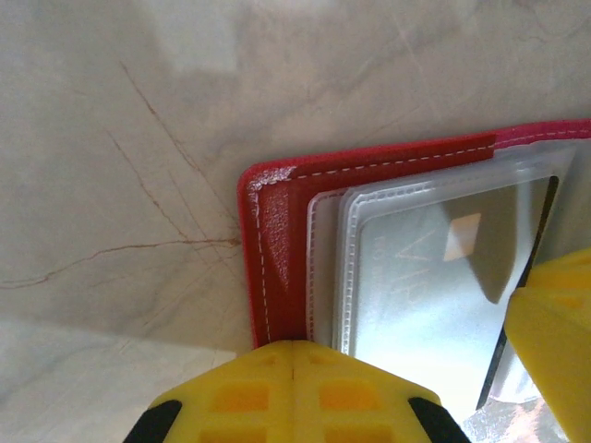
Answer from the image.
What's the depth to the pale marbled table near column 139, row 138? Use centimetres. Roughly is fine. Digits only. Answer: 6
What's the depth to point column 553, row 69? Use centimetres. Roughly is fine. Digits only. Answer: 8
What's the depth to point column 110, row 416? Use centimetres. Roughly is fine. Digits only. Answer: 9
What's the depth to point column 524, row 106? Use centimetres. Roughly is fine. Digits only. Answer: 8
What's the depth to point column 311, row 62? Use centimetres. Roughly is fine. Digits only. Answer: 6
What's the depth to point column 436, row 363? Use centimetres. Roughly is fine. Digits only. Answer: 11
